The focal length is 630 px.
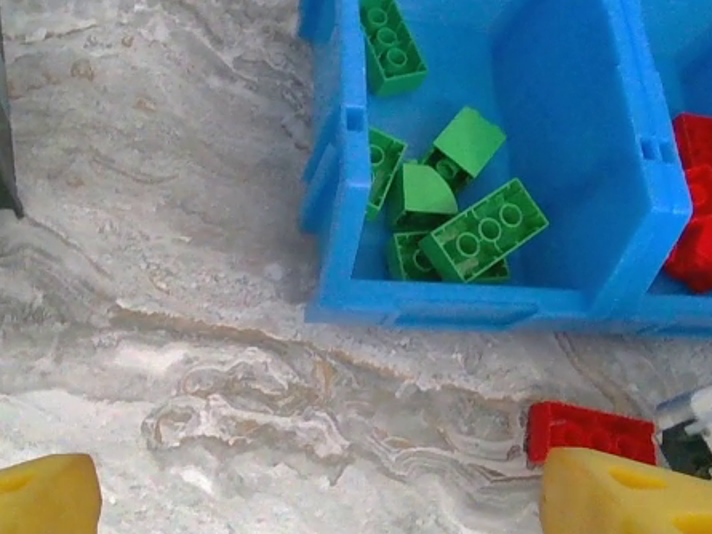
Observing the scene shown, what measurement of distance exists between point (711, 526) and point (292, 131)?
0.339 metres

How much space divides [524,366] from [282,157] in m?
0.188

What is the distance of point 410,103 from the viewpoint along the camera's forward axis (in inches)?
16.11

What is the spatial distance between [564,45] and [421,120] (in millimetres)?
95

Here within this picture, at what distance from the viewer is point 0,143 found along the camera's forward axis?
29.4cm

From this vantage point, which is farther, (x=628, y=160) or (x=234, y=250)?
(x=234, y=250)

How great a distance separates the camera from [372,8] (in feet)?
1.307

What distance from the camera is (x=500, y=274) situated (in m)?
0.349

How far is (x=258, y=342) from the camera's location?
1.098 feet

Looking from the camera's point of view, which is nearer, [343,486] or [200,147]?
[343,486]

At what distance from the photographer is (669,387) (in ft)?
1.294

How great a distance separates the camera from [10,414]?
0.290m

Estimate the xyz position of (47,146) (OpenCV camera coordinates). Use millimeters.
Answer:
(-174, -68, 338)

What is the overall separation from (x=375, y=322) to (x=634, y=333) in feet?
0.536

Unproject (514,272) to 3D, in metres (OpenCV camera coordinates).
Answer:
(0.093, 0.003, 0.379)

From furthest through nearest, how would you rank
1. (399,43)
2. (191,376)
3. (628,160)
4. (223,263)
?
(399,43), (223,263), (191,376), (628,160)

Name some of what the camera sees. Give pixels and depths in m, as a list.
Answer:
- red brick (589, 430): 0.345 m

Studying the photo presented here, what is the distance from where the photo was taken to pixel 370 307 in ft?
0.995
